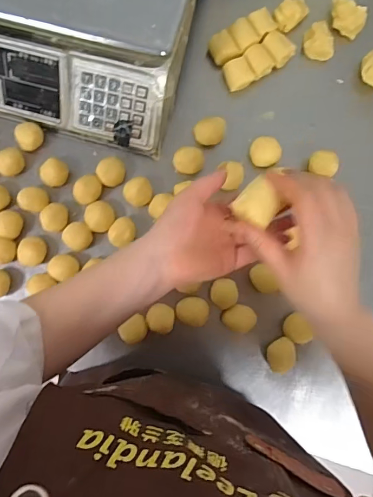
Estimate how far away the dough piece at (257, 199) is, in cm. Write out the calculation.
Edge pixels: (271, 181), (237, 219)
True span ≈ 4.7 cm
Span in pixels = √((271 - 237)² + (219 - 181)²) = 51 px
Focal length ≈ 390 px
Depth = focal length × true span / span in pixels = 390 × 4.7 / 51 = 35.9 cm
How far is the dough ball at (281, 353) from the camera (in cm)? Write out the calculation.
Edge pixels: (282, 336), (282, 374)
True span ≈ 5.3 cm
Span in pixels = 374 - 336 = 38 px
Depth = focal length × true span / span in pixels = 390 × 5.3 / 38 = 54.4 cm
